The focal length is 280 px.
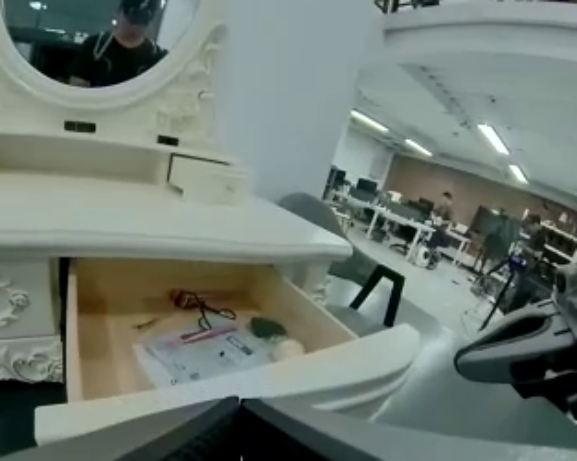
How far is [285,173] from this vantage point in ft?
3.03

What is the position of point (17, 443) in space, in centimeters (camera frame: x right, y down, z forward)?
(-32.8, 26.3, 18.0)

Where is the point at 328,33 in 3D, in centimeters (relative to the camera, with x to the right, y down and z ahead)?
(14.6, -63.5, 82.8)

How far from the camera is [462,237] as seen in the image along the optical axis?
6.23 meters

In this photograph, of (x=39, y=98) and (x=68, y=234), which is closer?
(x=68, y=234)

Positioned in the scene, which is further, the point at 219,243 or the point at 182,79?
the point at 182,79

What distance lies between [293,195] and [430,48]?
2.88m

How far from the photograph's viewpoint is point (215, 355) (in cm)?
31.2

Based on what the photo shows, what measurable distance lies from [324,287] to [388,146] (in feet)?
21.80

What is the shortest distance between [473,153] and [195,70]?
22.758 feet

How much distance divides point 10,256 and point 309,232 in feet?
1.52

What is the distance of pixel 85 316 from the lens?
0.973ft

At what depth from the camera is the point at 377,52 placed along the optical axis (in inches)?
120.54

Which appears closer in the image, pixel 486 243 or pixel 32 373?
pixel 32 373

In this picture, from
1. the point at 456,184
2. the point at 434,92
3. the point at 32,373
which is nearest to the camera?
the point at 32,373

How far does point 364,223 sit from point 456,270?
242.2cm

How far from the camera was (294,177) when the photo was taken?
952 millimetres

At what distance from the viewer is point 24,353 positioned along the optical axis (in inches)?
9.23

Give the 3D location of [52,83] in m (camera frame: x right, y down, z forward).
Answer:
(-0.473, -0.331, 0.425)

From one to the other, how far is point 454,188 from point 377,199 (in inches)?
75.01

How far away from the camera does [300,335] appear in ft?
1.28

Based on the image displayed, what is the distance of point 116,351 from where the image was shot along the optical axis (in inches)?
10.49

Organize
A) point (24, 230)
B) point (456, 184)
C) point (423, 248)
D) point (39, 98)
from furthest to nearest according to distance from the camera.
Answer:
point (456, 184) > point (423, 248) > point (39, 98) > point (24, 230)
